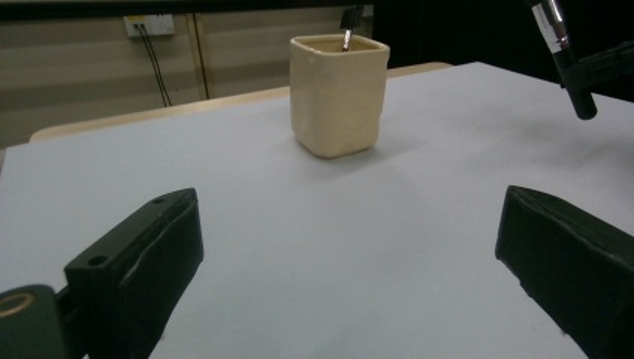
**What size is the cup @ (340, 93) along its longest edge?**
0.134 m

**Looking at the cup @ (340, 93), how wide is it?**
0.096 m

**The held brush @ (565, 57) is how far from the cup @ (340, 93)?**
0.228 m

